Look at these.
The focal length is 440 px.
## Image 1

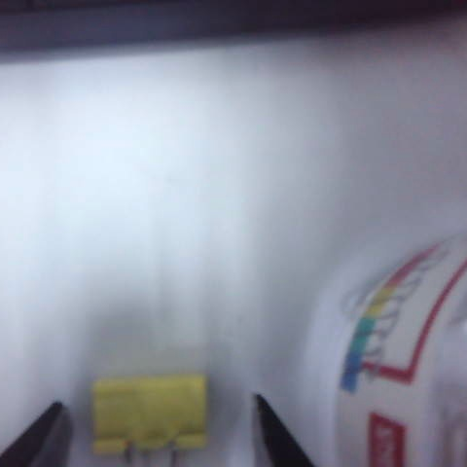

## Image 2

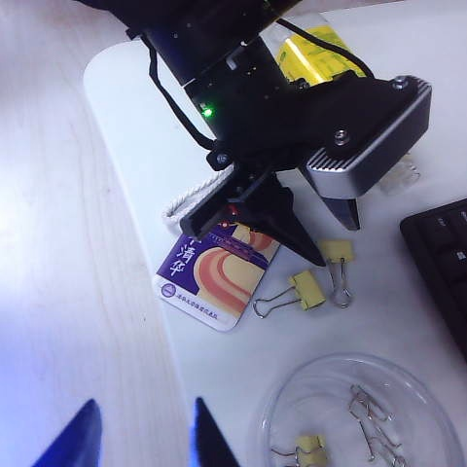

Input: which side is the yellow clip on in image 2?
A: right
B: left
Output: A
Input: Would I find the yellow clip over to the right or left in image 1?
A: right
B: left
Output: B
